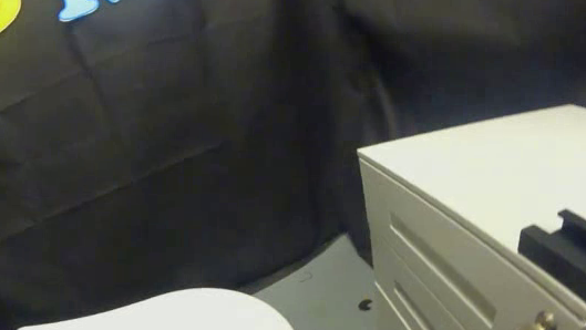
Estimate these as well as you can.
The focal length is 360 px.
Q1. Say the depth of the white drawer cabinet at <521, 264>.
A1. approx. 19.9 cm

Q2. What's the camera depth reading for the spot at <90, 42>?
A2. approx. 84.6 cm

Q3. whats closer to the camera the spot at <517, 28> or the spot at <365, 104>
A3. the spot at <517, 28>

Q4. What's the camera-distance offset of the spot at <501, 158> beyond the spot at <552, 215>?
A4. approx. 11.4 cm

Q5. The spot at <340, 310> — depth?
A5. approx. 97.4 cm

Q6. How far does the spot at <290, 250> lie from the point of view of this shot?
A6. approx. 125.4 cm

